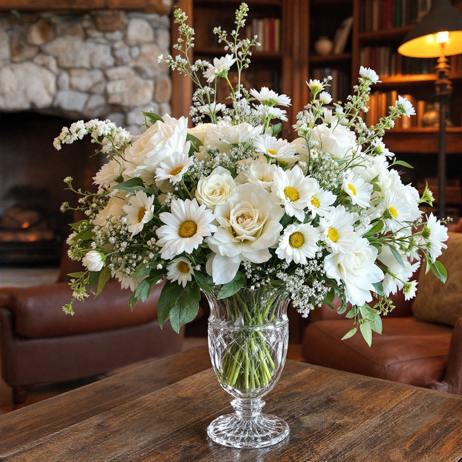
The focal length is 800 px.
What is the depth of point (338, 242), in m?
1.020
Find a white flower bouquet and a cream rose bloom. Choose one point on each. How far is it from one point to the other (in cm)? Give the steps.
White flower bouquet: pixel (254, 200), depth ≈ 102.8 cm
Cream rose bloom: pixel (243, 231), depth ≈ 100.3 cm
Gap in the image plane ≈ 4.2 cm
Depth gap = 102.8 − 100.3 = 2.5 cm
Distance = √(gap in the image plane² + depth gap²) = √(4.2² + 2.5²) = 4.9 cm
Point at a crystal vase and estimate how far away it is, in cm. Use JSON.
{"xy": [248, 364], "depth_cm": 114.2}
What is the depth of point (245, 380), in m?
1.146
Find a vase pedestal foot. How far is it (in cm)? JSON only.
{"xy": [247, 427], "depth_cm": 117.4}
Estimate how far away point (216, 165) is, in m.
1.056
